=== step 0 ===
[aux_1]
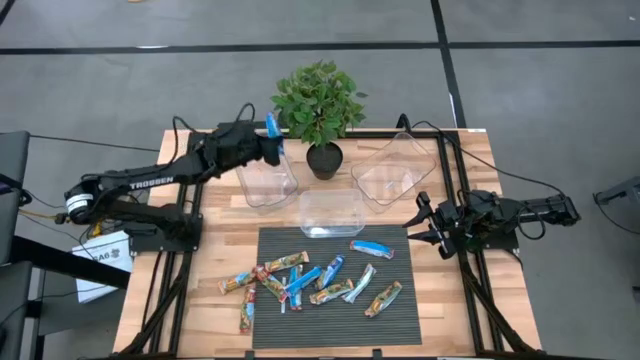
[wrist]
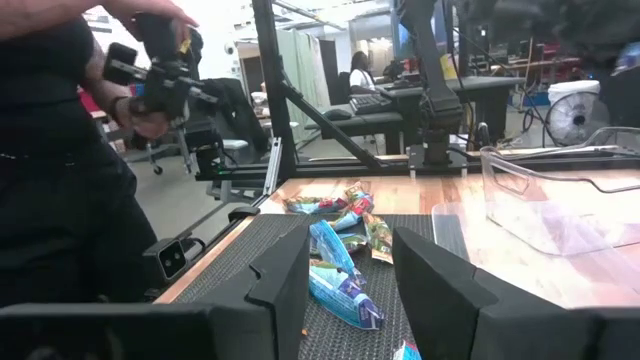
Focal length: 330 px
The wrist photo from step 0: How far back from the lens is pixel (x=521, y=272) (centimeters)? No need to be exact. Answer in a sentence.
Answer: In camera coordinates, pixel (x=521, y=272) has a depth of 38 cm.
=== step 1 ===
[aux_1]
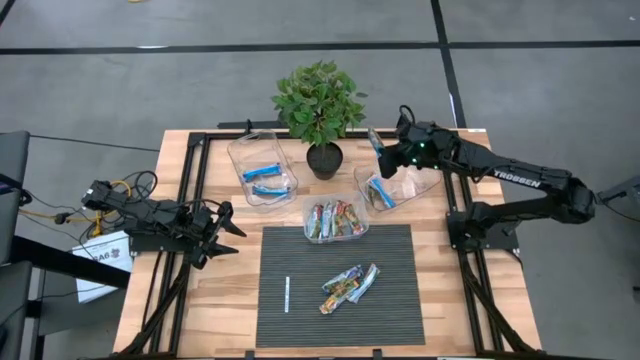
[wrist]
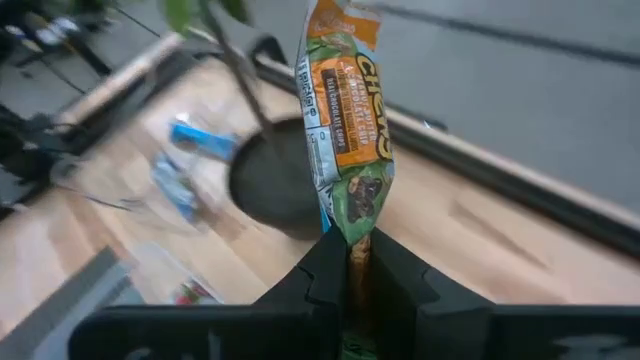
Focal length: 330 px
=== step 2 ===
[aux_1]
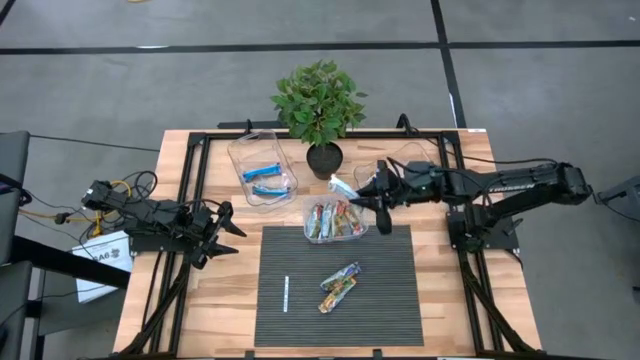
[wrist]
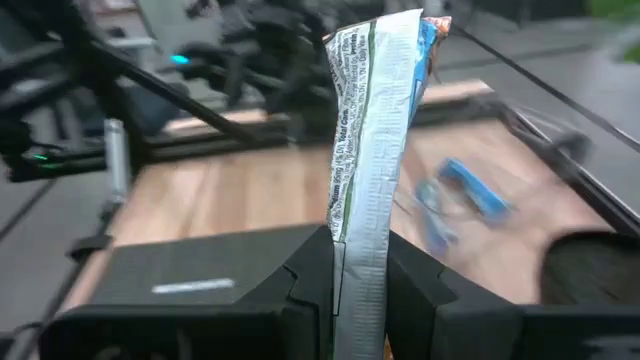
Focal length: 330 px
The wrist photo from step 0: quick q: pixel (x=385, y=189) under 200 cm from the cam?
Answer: yes
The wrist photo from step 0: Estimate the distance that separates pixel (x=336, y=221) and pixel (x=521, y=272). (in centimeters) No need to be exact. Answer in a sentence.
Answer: Pixel (x=336, y=221) and pixel (x=521, y=272) are 26 cm apart.
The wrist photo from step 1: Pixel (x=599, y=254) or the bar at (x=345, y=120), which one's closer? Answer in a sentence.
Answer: Of the bar at (x=345, y=120) and pixel (x=599, y=254), the shallower in depth is the bar at (x=345, y=120).
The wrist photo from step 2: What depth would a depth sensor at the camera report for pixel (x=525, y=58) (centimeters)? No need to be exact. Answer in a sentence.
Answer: The depth of pixel (x=525, y=58) is 277 cm.
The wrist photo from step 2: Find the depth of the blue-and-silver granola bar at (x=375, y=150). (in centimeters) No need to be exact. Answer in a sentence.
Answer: The blue-and-silver granola bar at (x=375, y=150) lies at roughly 9 cm from the camera.
